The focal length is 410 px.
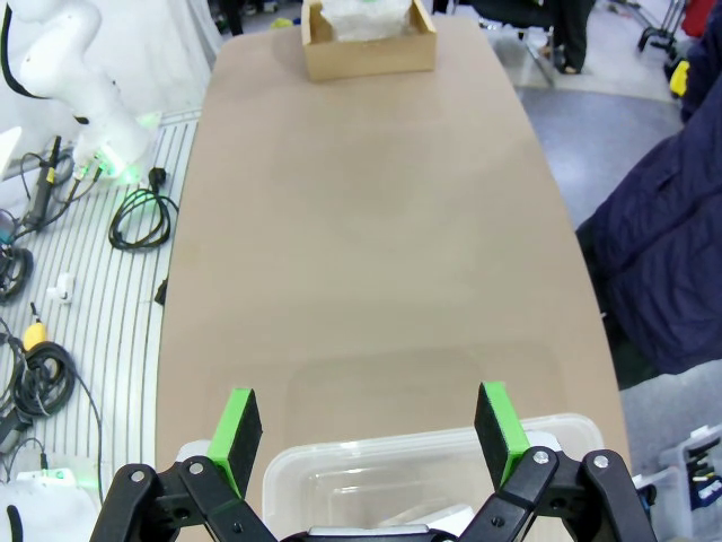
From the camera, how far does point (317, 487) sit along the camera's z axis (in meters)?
0.43

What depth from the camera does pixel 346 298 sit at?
525 millimetres

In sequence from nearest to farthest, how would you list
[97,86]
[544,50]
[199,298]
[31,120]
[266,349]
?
1. [266,349]
2. [199,298]
3. [97,86]
4. [31,120]
5. [544,50]

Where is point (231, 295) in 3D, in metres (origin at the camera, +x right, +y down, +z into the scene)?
(-0.174, 0.021, 0.535)

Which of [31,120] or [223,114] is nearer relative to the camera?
[223,114]

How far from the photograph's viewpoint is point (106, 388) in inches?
24.27

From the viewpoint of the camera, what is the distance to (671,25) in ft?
7.30

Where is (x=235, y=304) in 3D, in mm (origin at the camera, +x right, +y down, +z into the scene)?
(-168, 33, 529)

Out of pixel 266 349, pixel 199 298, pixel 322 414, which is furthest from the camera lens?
pixel 199 298

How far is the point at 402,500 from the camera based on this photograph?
417mm

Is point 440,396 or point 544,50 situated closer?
point 440,396

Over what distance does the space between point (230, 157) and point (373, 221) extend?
277mm

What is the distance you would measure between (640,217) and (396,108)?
0.45 meters

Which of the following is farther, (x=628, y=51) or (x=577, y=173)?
(x=628, y=51)

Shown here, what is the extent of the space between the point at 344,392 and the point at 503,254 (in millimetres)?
280

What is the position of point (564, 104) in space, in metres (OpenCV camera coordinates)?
(1.118, -0.963, 1.932)

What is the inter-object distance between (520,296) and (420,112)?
363 mm

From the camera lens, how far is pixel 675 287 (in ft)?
1.62

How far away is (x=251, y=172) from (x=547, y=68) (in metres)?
2.24

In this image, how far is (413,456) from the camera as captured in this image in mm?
400

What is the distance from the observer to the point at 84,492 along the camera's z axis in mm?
515

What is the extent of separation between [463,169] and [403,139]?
0.11 metres

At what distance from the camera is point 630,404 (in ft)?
4.09
